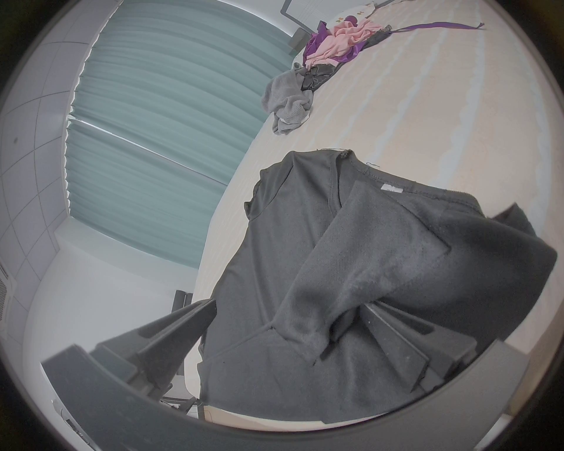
The distance between the lens and pixel [398, 142] is 4.5 inches.
Of pixel [422, 236] and pixel [215, 143], the one nearer the lens is pixel [422, 236].
The estimated depth of pixel [349, 350] from the camera is 3.1 inches.
The estimated distance from pixel [197, 136] to pixel [215, 143] is 8.2 inches.
Checking pixel [243, 350] against pixel [197, 136], the farther from the camera turns out to be pixel [197, 136].
Pixel [263, 364] sits 5.4 inches from the camera.
